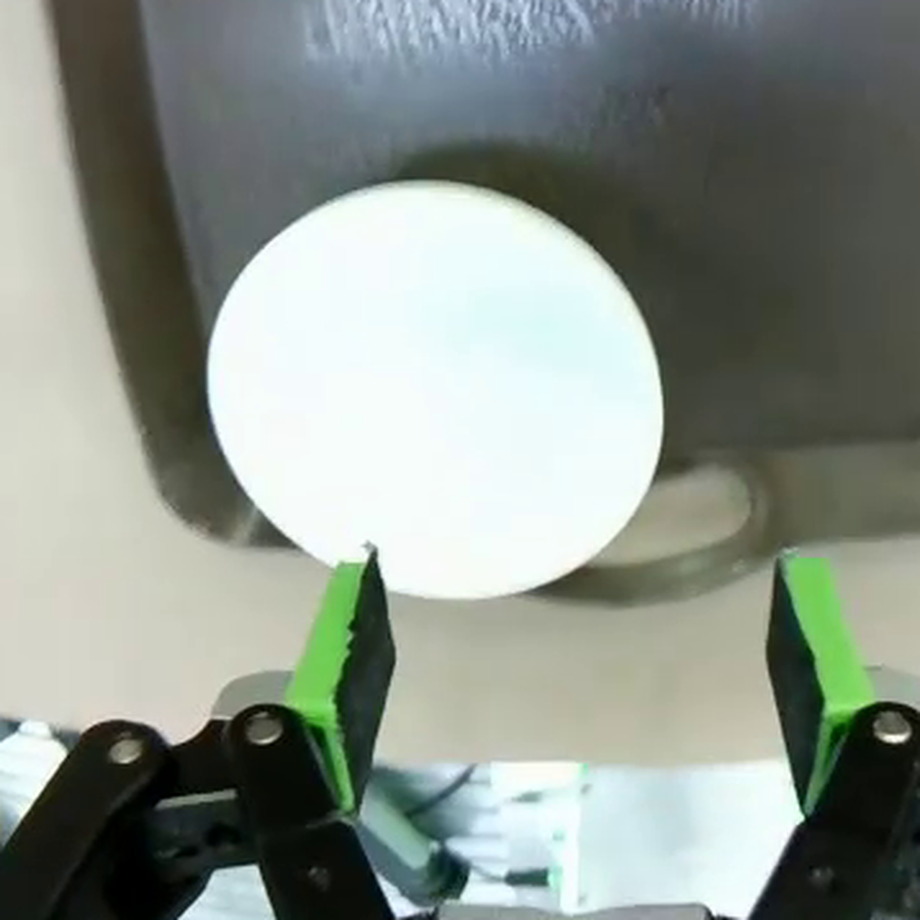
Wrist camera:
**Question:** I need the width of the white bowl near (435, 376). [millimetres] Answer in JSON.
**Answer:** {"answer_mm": 111}

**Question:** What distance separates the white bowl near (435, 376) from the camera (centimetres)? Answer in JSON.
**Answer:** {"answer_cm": 21.7}

